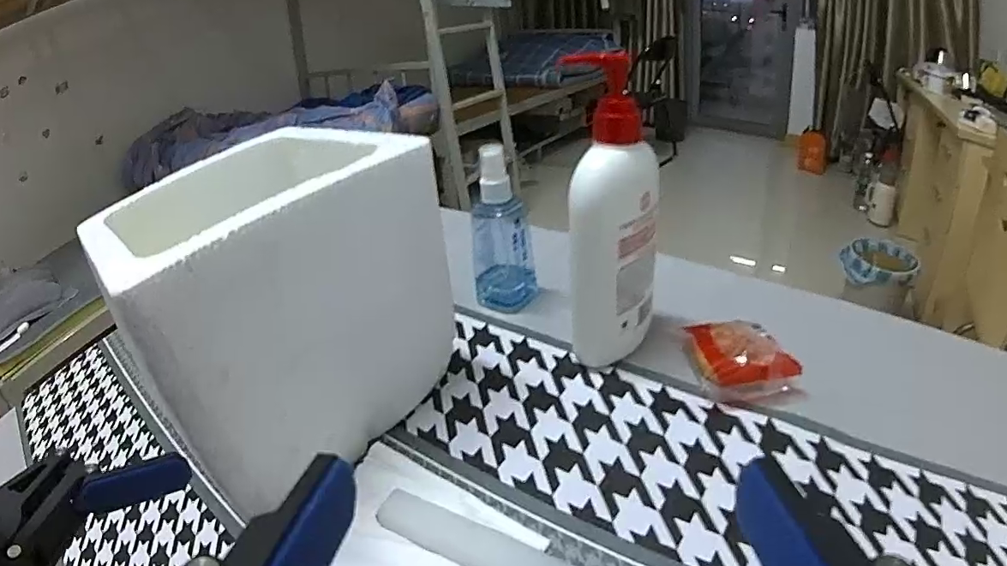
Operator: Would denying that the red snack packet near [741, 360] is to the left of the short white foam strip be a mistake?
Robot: no
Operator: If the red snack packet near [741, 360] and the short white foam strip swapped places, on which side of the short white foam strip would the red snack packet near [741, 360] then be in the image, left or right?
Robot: left
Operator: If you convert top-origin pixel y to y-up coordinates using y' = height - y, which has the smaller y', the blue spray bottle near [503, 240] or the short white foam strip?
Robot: the short white foam strip
